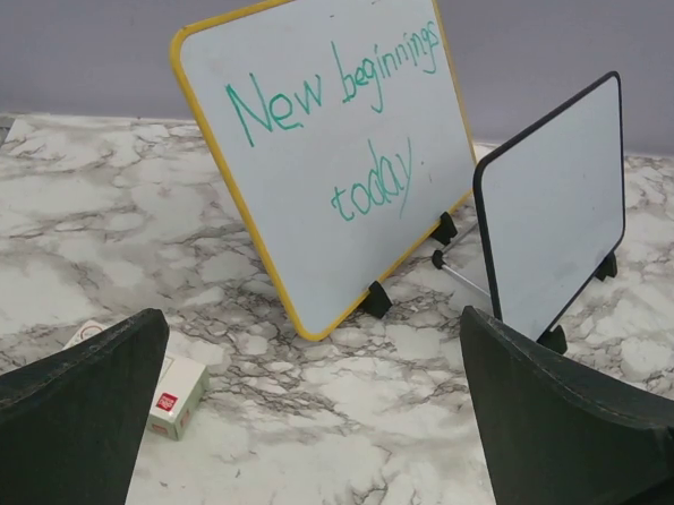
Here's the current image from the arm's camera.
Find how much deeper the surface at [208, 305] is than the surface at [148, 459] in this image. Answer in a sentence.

It's 10.2 centimetres farther away.

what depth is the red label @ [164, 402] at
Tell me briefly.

Somewhere near 37.3 centimetres.

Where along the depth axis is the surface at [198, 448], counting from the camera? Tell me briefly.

Roughly 38.7 centimetres from the viewpoint.

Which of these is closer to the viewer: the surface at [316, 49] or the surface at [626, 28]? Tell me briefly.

The surface at [316, 49], it seems.

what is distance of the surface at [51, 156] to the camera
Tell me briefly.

Around 57.5 centimetres.

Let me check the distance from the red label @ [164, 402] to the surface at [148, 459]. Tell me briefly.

About 4.7 centimetres, straight-line.

